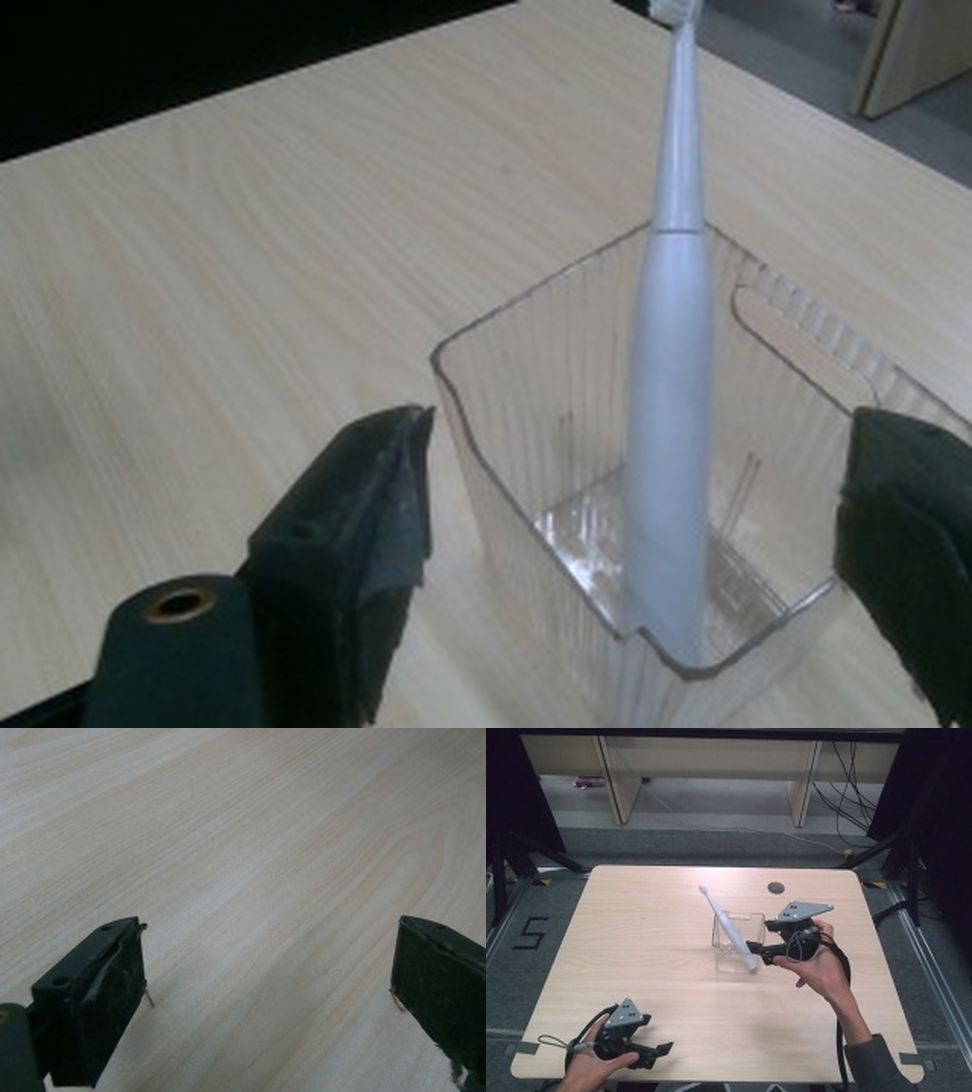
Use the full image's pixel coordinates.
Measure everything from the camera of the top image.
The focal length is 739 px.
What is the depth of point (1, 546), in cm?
27.4
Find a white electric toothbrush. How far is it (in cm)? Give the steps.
Position in the image: (668, 441)
Opposite edges: (636, 331), (713, 334)
Span in pixels = √((713 − 636)² + (334 − 331)²) = 77 px
Actual span ≈ 2.2 cm
Distance from the camera = focal length × actual span / span in pixels = 739 × 2.2 / 77 = 21.1 cm
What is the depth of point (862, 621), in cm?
26.0
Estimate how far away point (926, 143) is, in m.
1.548
